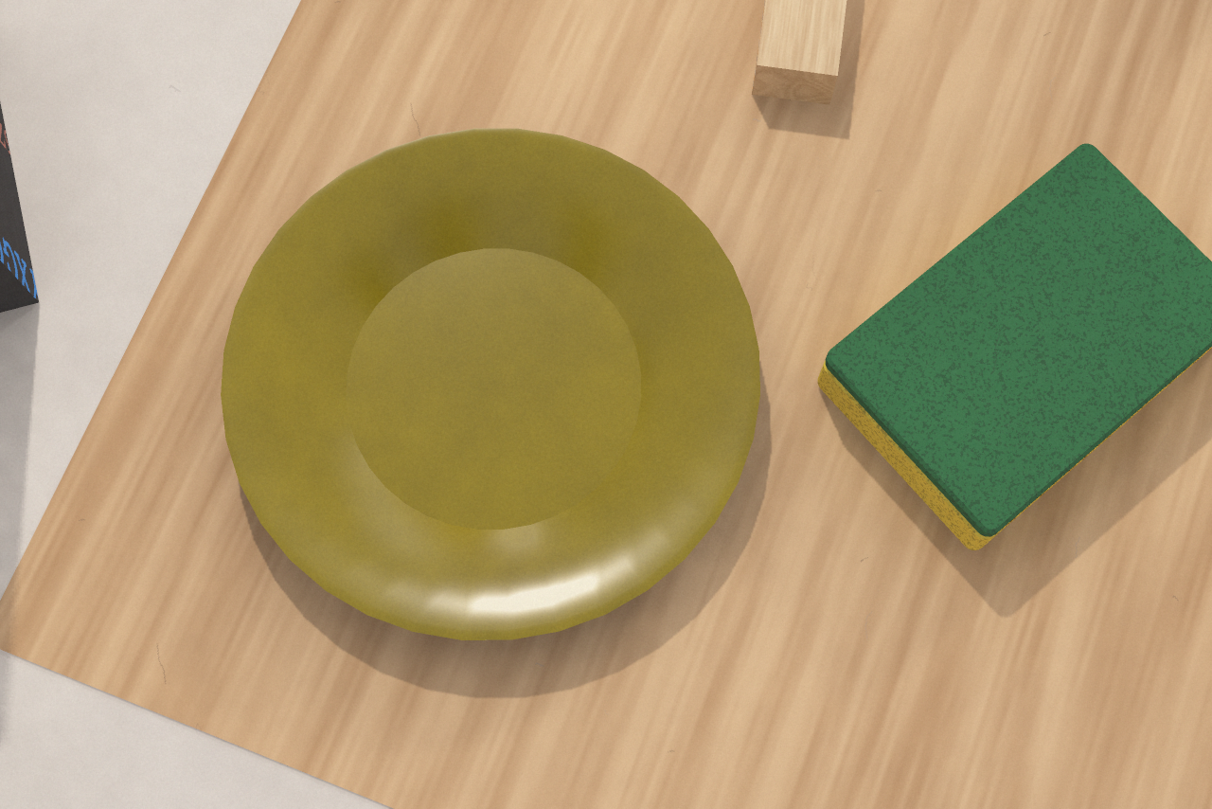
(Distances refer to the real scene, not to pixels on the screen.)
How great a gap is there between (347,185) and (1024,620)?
238 mm

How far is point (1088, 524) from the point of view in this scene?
0.487m

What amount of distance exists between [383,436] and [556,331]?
0.061 meters

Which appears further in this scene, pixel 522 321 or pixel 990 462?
pixel 522 321

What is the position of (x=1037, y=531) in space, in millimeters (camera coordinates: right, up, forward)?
(127, -37, 487)

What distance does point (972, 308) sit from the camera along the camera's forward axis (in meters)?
0.481

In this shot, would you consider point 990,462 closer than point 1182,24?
Yes

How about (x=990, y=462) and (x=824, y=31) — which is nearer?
(x=990, y=462)

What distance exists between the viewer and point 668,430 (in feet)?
1.595

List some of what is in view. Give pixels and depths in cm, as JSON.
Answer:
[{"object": "sponge", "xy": [1026, 345], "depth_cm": 47.8}]

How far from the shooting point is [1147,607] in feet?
1.575

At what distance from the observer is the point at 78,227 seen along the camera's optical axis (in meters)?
0.516

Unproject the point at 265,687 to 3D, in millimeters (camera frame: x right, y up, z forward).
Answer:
(-97, -81, 473)

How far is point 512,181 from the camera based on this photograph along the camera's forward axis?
506 millimetres

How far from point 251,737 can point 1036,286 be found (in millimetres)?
260

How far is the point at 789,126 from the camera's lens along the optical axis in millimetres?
526

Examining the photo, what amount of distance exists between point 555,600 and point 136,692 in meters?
0.123

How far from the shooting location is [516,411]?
1.619ft
